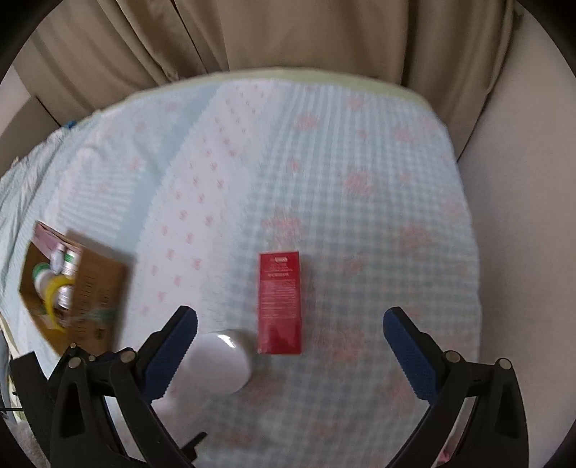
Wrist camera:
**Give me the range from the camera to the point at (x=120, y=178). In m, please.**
0.351

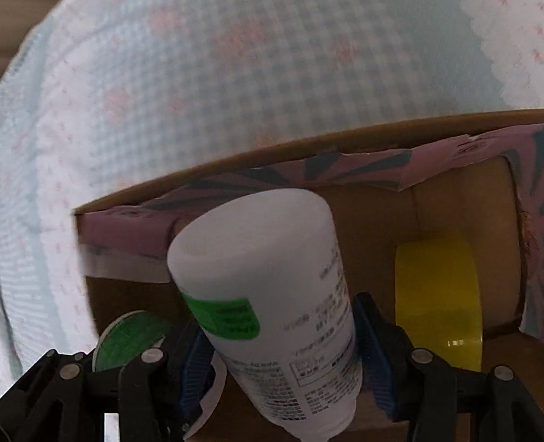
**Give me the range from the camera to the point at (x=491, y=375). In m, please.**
0.058

